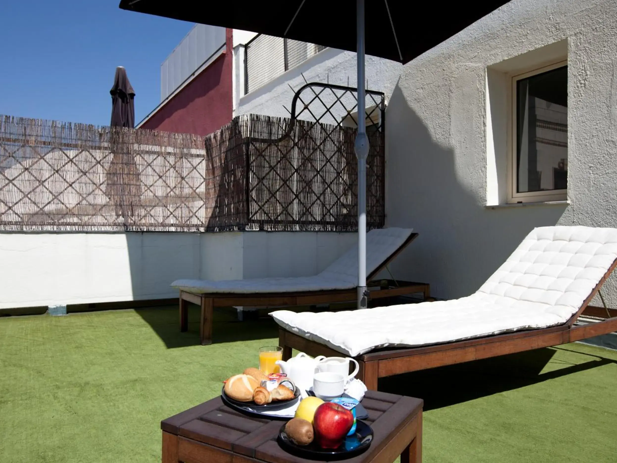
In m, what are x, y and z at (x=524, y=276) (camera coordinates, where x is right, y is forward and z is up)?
(1.46, 3.32, -0.30)

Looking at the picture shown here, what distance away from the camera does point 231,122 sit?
5.27m

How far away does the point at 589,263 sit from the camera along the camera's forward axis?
3061 millimetres

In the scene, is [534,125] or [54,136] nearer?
[534,125]

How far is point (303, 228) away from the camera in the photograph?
5.30 metres

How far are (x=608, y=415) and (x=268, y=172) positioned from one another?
12.1 ft

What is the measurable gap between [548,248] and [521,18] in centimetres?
207

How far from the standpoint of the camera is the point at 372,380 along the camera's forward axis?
206 centimetres

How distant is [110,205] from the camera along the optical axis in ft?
18.4

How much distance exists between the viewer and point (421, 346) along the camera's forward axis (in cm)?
224

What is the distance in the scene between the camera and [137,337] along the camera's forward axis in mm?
4011

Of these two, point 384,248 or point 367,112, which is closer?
point 384,248

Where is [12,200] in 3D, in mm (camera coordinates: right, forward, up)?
(-3063, 5130, 325)

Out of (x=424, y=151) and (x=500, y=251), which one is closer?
(x=500, y=251)

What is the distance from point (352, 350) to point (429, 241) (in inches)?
128

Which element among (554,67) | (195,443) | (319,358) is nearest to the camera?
(195,443)

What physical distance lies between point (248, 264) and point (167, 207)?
1.56m

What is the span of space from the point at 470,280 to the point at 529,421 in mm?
2529

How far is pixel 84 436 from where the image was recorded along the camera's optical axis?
6.61 feet

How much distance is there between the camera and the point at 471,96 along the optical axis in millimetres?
4625

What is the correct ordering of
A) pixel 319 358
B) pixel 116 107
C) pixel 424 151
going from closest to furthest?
pixel 319 358, pixel 424 151, pixel 116 107

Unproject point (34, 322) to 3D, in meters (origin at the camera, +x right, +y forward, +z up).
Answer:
(-2.62, 4.73, -0.88)

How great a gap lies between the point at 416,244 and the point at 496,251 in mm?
1042
